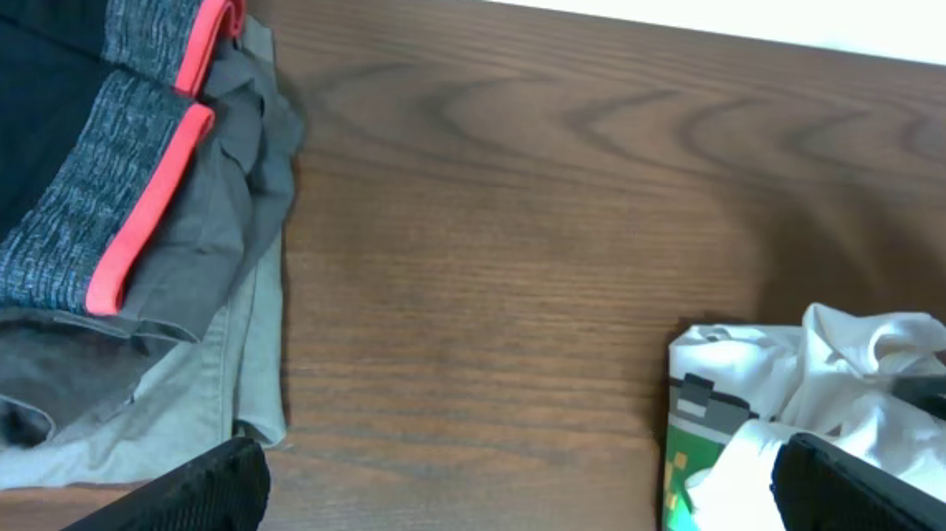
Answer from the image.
1. left or right to line up w/ the cloth at [811, 371]?
right
2. What distance separates the cloth at [811, 371] from the camera?
32.9 cm
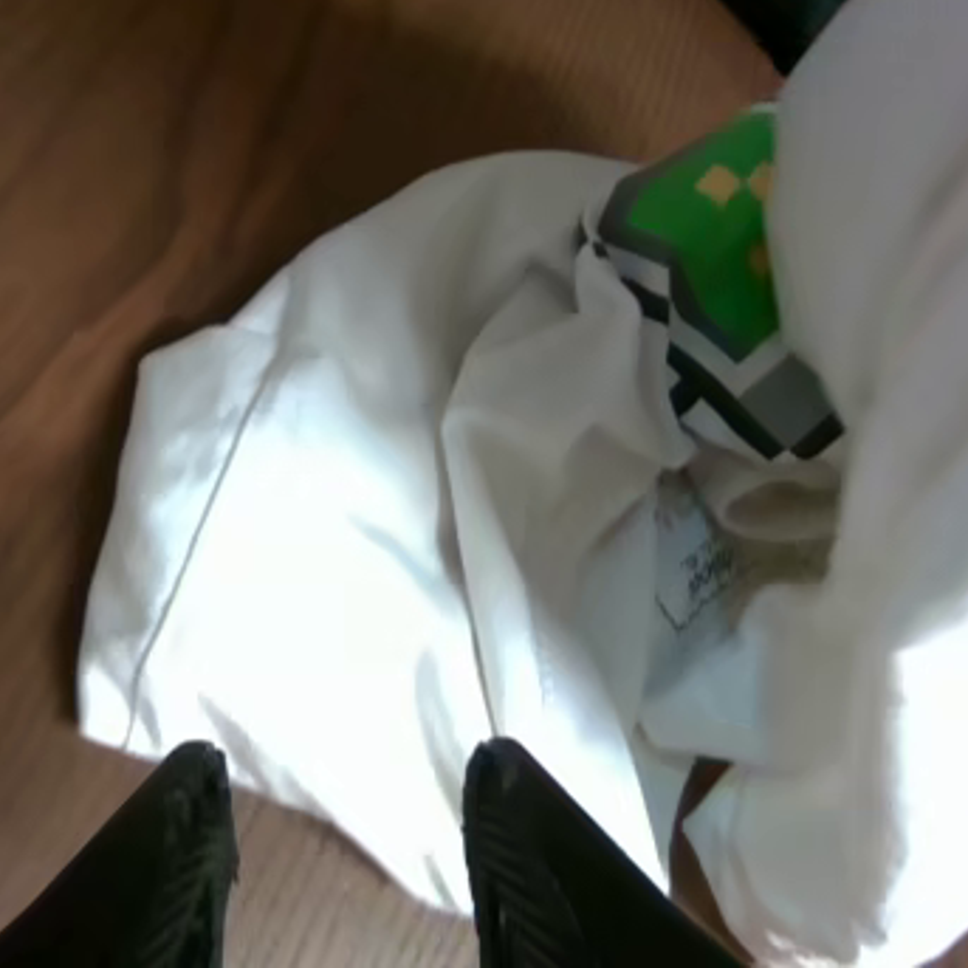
3. What distance separates the white cloth at [379, 582] from the camera?
20.5 cm
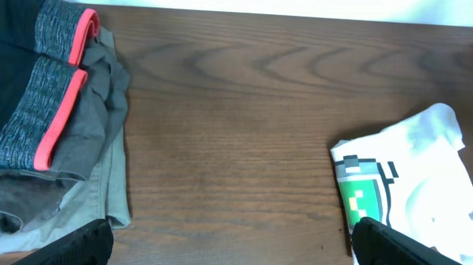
4. What distance separates the cloth at [405, 185] from the camera?
35.4 cm
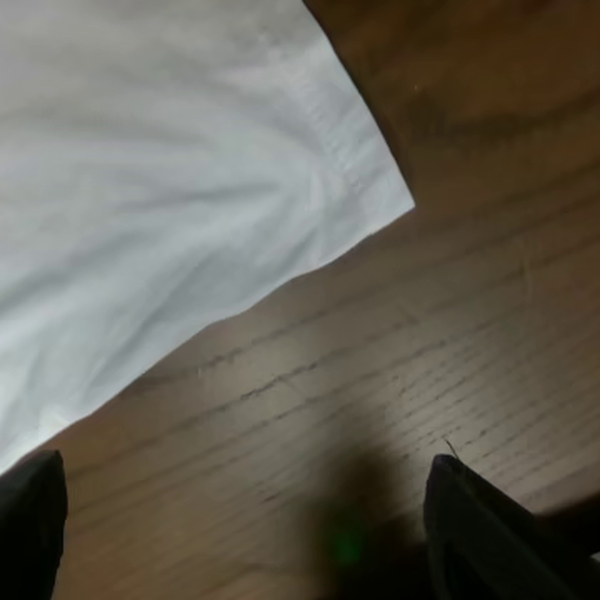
5. What distance separates the white cloth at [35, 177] from the camera?
22.4 cm
